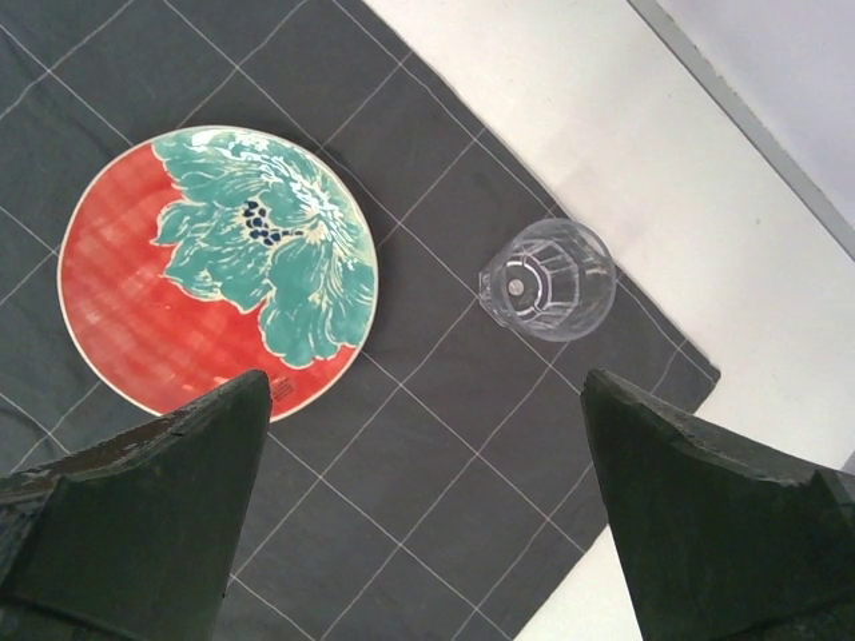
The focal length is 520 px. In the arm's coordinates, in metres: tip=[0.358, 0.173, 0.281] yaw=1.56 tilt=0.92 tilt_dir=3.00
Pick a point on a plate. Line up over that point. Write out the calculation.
Plate: at (218, 259)
Going straight down, the gripper lands at: (368, 346)
Error right in the image ≈ -0.113 m
Error up in the image ≈ 0.065 m
Image right, in the arm's axes = (cos(yaw), sin(yaw)) = (cos(1.56), sin(1.56)) = (0.011, 1.000)
Image up, in the arm's axes = (-sin(yaw), cos(yaw)) = (-1.000, 0.011)
Move = error right × image right + error up × image up = -0.113 × (0.011, 1.000) + 0.065 × (-1.000, 0.011) = (-0.066, -0.112) m
New position = tip + move = (0.358, 0.173) + (-0.066, -0.112) = (0.292, 0.061) m
Distance to move = √((-0.066)² + (-0.112)²) = 0.130 m
Lined up already (within 0.02 m)? 0.130 ≥ 0.02, so no
